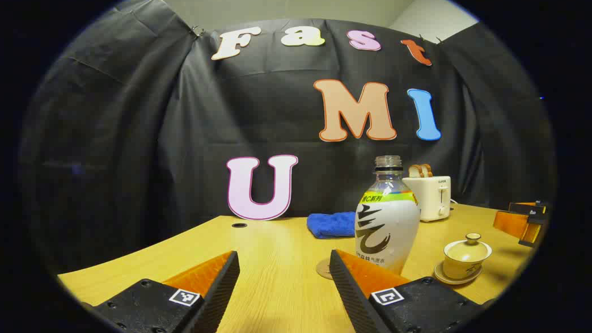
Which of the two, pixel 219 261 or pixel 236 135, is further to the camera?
pixel 236 135

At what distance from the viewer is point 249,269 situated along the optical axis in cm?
27.3

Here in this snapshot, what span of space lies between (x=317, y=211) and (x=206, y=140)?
1.929 feet

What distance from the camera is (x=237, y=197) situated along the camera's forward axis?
0.70m

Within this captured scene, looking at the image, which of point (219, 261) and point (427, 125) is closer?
point (219, 261)

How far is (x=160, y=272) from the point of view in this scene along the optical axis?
19.7 centimetres

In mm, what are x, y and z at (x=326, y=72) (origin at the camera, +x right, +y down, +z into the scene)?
(154, -506, 753)

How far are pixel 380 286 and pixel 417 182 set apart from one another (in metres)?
0.57

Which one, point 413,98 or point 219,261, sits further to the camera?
point 413,98

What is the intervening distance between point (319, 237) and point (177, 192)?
0.61m

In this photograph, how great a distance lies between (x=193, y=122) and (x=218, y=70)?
0.36 meters

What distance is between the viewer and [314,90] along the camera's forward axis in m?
0.74

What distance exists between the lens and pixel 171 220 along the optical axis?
2.097 feet

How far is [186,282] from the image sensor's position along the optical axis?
0.07m

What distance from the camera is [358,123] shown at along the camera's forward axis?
0.71m

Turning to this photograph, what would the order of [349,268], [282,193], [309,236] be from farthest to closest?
[282,193], [309,236], [349,268]

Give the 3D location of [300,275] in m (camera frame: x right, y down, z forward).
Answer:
(0.012, 0.209, 0.257)

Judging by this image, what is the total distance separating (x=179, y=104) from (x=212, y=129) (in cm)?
23.6

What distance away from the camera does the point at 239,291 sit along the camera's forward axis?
197mm

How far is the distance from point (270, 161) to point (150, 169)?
0.56 metres

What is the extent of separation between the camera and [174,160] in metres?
0.66

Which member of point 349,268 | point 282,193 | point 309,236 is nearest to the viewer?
point 349,268

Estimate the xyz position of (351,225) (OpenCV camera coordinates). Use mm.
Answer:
(157, 182, 460)
